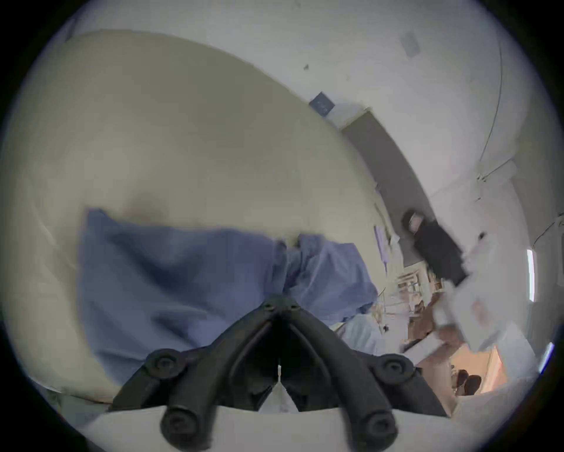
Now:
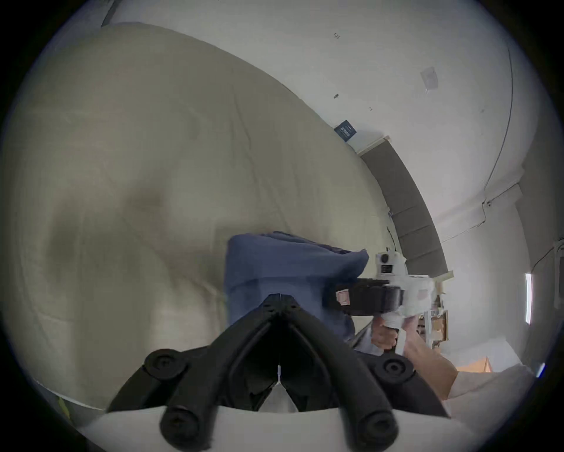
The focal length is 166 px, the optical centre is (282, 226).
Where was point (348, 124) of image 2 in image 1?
[324, 96]
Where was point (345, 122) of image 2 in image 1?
[321, 94]
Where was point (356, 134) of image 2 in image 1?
[335, 107]
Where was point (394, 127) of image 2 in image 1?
[376, 98]
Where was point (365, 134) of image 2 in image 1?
[345, 106]
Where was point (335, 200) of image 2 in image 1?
[289, 165]
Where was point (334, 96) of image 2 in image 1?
[304, 67]
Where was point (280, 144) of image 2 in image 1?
[207, 107]
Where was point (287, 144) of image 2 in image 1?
[219, 107]
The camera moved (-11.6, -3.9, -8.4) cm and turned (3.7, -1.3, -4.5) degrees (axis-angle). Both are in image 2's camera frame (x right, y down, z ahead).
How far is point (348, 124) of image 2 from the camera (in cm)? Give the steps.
Same point in image 1: (324, 96)
Lens distortion: too large to triangulate
Depth ~ 107.5 cm
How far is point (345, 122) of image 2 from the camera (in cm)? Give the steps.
Same point in image 1: (321, 94)
Lens distortion: too large to triangulate
Depth ~ 105.8 cm
